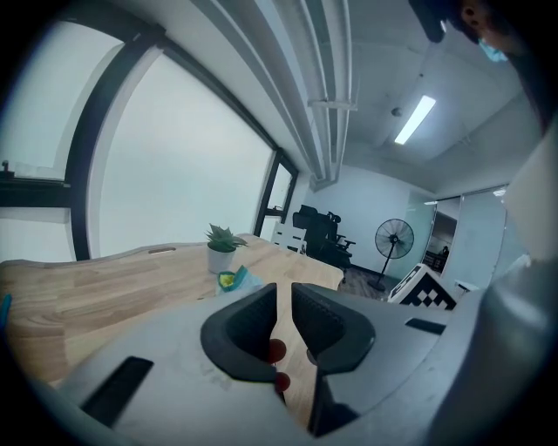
Q: How far away does point (345, 224) sit from the point where this was shot?
A: 1284.6 cm
B: 2662.6 cm
C: 619.8 cm
D: 299.0 cm
A: D: 299.0 cm
Q: So how far is point (323, 112) from point (345, 224)?
A: 255.5 cm
B: 148.2 cm
C: 86.0 cm
A: A: 255.5 cm
Q: Point (200, 199) — depth?
A: 53.2 cm
B: 92.7 cm
A: B: 92.7 cm
Q: Can you measure point (200, 199) to point (285, 104)?
A: 177.2 cm
B: 110.1 cm
A: B: 110.1 cm
Q: I need to know which of point (193, 250) and point (323, 112) is farther from the camera.
A: point (323, 112)
B: point (193, 250)
A: A: point (323, 112)
Q: Say how much deeper point (329, 255) sits than point (285, 104).
A: 122.9 cm
B: 225.0 cm
A: A: 122.9 cm
Q: What's the distance to point (368, 285) from the camera position?
A: 214.4 cm
B: 57.2 cm
C: 415.3 cm
D: 110.7 cm
A: A: 214.4 cm
